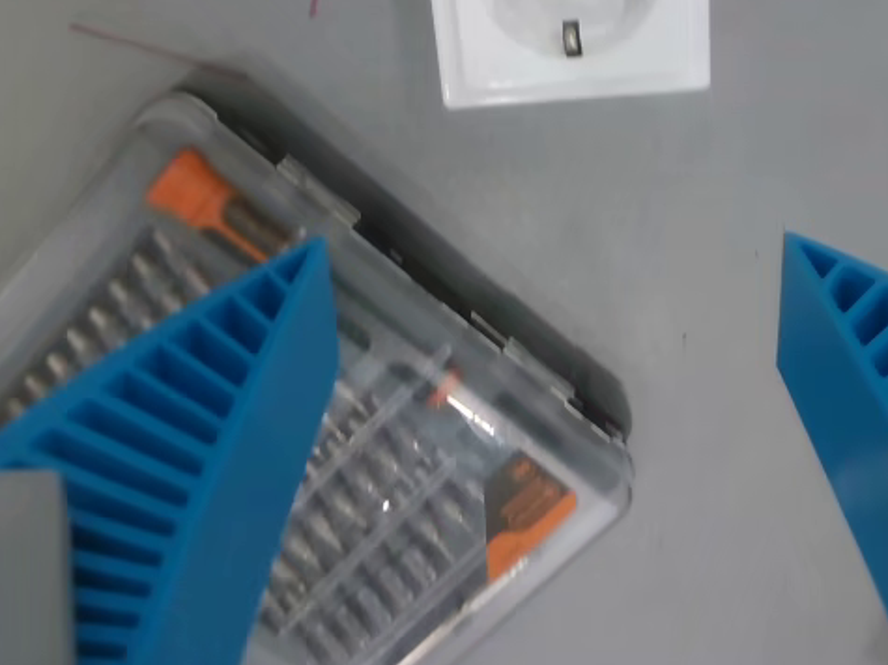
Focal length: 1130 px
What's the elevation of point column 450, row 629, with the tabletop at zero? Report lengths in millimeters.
Point column 450, row 629 is 25 millimeters above the tabletop.
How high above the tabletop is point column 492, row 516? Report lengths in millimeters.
Point column 492, row 516 is 24 millimeters above the tabletop.
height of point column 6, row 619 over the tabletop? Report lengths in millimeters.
Relative to the tabletop, the height of point column 6, row 619 is 228 millimeters.
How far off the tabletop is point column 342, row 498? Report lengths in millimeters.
Point column 342, row 498 is 21 millimeters above the tabletop.
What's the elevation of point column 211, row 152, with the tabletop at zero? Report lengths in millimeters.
Relative to the tabletop, the height of point column 211, row 152 is 17 millimeters.
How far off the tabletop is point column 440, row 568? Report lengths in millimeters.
Point column 440, row 568 is 24 millimeters above the tabletop.
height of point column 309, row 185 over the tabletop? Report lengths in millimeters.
Point column 309, row 185 is 16 millimeters above the tabletop.
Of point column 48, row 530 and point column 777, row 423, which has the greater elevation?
The one that's higher is point column 48, row 530.
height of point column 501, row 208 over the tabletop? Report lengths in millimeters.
Relative to the tabletop, the height of point column 501, row 208 is 0 millimeters.
